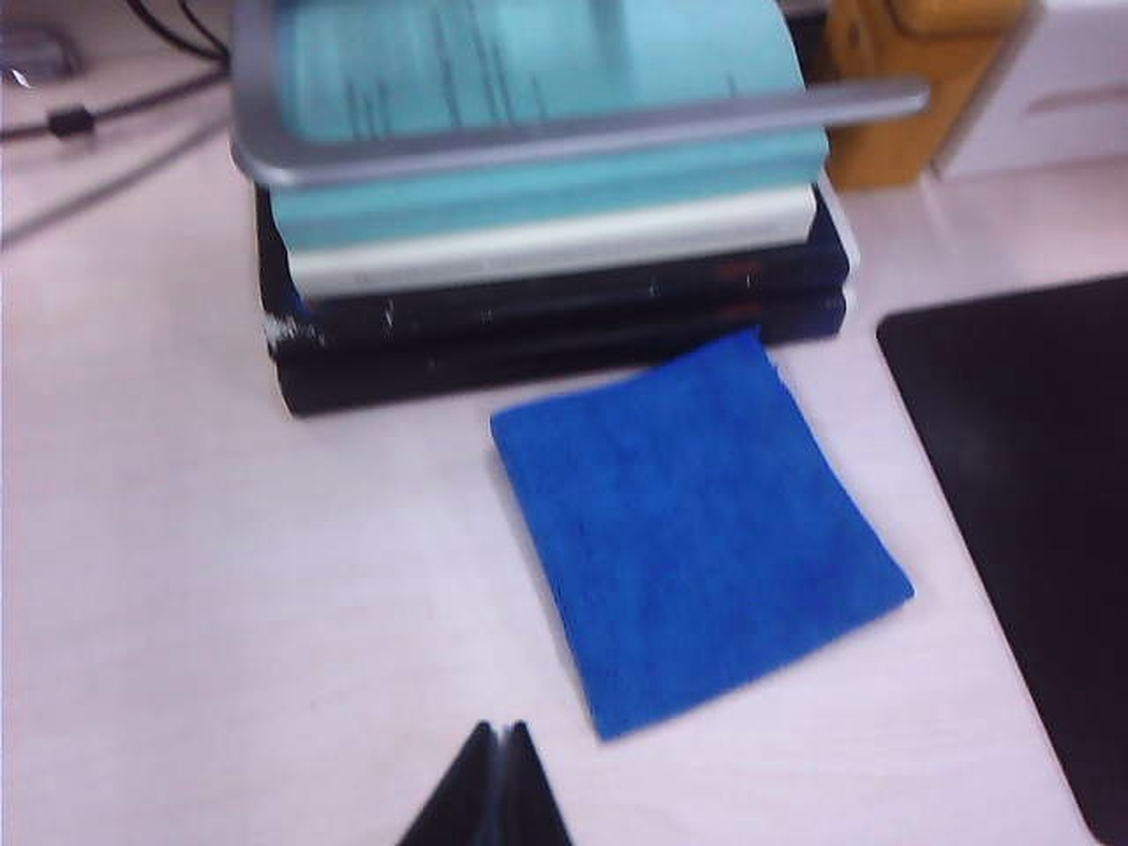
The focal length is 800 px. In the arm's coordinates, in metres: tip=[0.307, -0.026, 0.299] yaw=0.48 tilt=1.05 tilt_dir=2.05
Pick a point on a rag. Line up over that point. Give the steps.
Rag: pixel (698, 534)
Going straight down, the gripper lands at: (552, 826)
Gap right in the picture: about 0.065 m
Gap up in the picture: about 0.123 m
Picture right, in the arm's axes = (cos(yaw), sin(yaw)) = (cos(0.48), sin(0.48)) = (0.887, 0.462)
Picture up, in the arm's axes = (-sin(yaw), cos(yaw)) = (-0.462, 0.887)
Move = gap right * picture right + gap up * picture up = 0.065 * (0.887, 0.462) + 0.123 * (-0.462, 0.887) = (0.001, 0.139) m
New position = tip + move = (0.307, -0.026) + (0.001, 0.139) = (0.308, 0.113) m
Distance to move = sqrt(0.001^2 + 0.139^2) = 0.139 m
Lined up already (within 0.02 m)? 0.139 >= 0.02, so no
